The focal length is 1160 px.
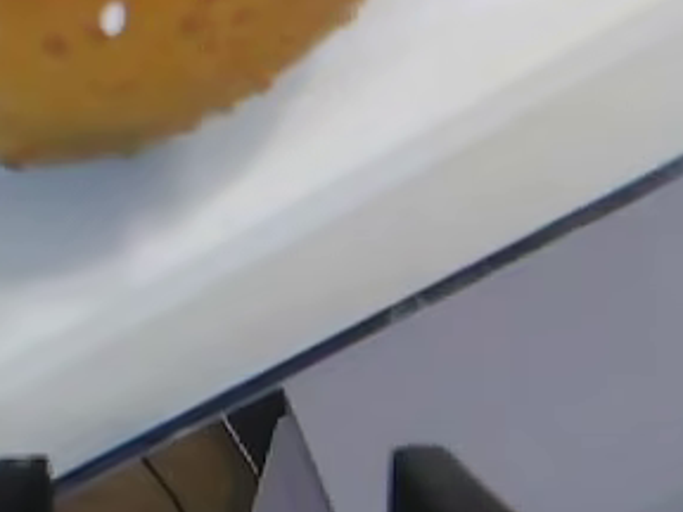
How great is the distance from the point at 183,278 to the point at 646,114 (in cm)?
7.0

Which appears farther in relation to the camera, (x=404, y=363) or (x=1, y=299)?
(x=404, y=363)

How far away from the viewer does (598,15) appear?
0.17 m

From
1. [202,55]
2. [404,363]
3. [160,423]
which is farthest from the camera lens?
[404,363]

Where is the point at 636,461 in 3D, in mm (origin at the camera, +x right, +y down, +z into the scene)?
(145, 102, 594)

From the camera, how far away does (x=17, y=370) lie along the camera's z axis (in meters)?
0.18

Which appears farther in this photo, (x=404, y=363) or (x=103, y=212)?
(x=404, y=363)

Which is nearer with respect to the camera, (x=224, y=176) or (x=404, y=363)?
(x=224, y=176)

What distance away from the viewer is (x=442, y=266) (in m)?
0.16

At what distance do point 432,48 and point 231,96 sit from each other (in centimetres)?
6.2

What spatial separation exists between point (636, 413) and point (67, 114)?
533 mm

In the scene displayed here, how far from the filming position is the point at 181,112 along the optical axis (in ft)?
0.37

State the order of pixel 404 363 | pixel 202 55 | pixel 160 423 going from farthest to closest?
pixel 404 363 > pixel 160 423 > pixel 202 55

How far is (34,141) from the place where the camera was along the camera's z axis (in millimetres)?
109

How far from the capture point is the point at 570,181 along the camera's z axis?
15.8cm

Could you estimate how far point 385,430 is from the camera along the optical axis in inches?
23.75

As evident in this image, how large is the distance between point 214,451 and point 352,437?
531 millimetres

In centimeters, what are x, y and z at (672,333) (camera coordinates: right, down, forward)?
(16.6, 4.0, 61.3)

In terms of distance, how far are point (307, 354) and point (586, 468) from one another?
18.50 inches

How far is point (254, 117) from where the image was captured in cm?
17.2

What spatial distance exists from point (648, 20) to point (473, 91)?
25 mm

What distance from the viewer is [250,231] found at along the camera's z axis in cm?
17.7

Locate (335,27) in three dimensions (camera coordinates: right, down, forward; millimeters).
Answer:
(-1, -23, 118)
